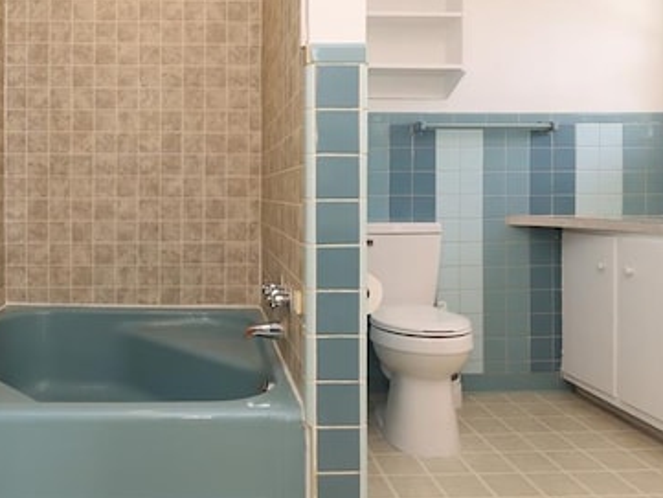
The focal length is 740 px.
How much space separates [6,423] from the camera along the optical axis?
1.77m

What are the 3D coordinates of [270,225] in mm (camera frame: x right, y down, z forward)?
(-223, -89, 2707)

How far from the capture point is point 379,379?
3331 millimetres

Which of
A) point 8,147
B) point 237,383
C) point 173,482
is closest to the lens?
point 173,482

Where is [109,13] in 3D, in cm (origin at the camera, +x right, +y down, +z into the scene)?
(-94, -100, 310)

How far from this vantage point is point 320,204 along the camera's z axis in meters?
1.74

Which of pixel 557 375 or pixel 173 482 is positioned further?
pixel 557 375

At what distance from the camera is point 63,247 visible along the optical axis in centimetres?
315

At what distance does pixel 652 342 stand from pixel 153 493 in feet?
6.01

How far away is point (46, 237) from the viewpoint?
314 cm

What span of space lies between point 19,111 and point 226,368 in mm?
1525

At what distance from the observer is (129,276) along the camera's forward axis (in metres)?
3.17

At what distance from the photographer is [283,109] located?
2.27 meters

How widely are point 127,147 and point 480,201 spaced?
1594 mm

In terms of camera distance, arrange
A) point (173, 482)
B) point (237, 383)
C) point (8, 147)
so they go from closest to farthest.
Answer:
point (173, 482), point (237, 383), point (8, 147)

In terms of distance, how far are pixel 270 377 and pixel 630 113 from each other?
2.26 metres

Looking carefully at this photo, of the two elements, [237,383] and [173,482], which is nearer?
[173,482]

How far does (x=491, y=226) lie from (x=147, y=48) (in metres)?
1.72

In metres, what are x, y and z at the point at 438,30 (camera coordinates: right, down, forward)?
(0.48, -0.98, 3.30)

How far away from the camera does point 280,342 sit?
2385 millimetres

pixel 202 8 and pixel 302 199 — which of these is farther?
pixel 202 8

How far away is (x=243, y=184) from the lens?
320 cm

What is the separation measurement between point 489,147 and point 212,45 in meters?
1.33
